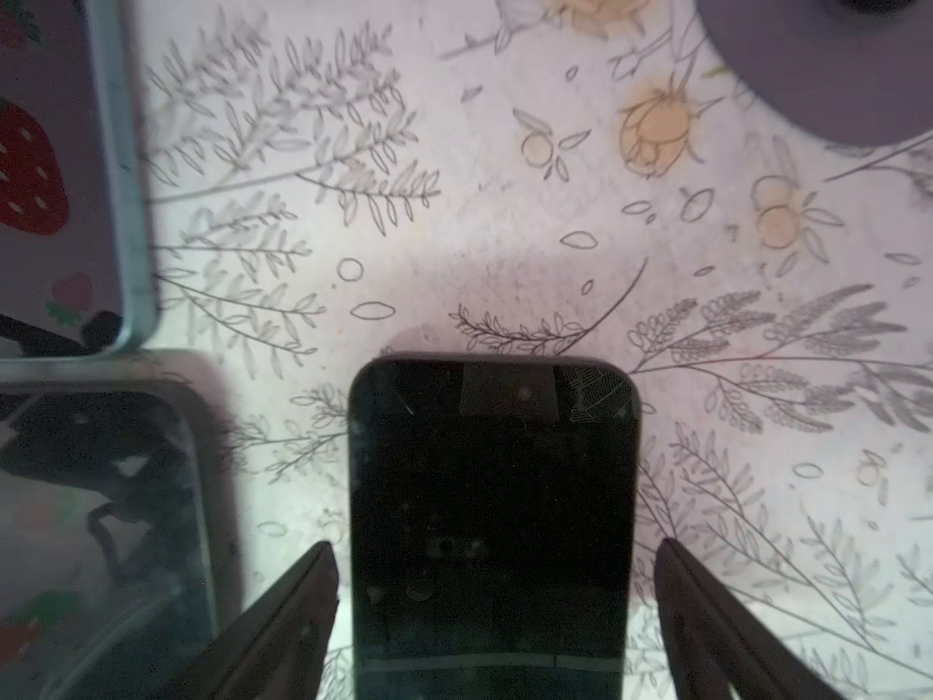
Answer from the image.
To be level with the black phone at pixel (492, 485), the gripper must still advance 9 mm.
